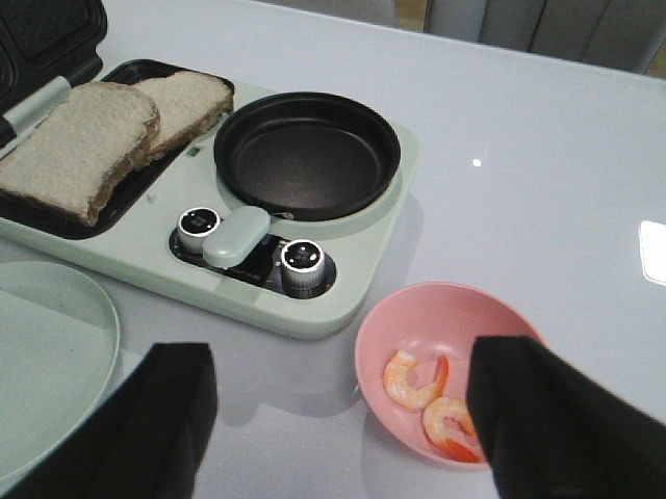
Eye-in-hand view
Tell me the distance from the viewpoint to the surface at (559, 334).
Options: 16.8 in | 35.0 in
16.8 in
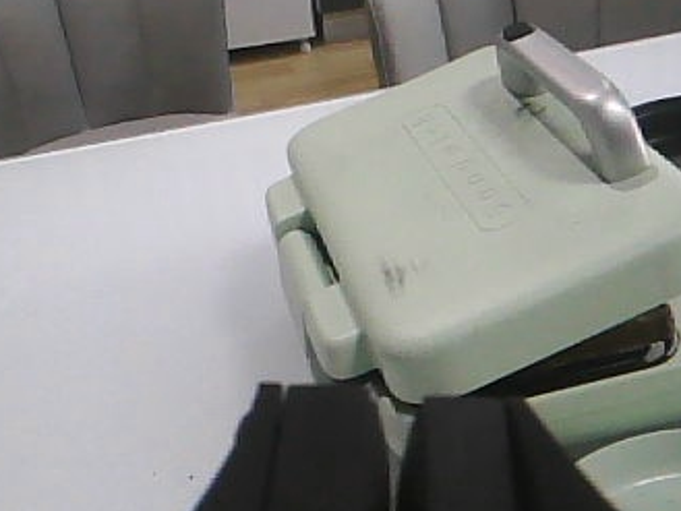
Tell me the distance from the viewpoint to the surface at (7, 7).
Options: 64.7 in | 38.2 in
64.7 in
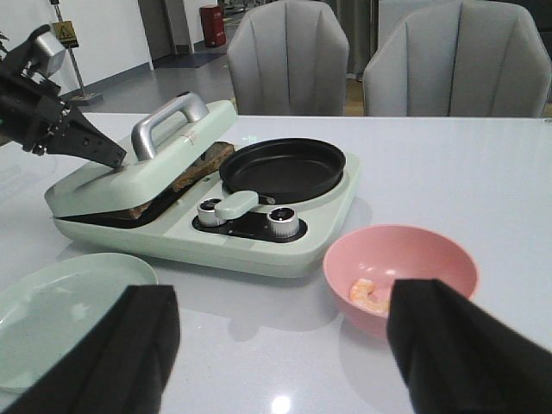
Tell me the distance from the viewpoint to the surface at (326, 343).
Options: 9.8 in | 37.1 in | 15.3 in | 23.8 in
15.3 in
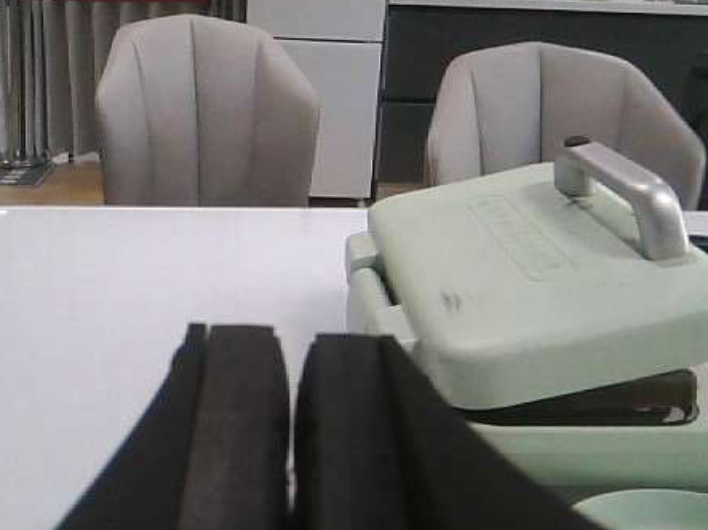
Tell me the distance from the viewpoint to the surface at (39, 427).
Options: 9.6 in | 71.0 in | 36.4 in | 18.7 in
18.7 in
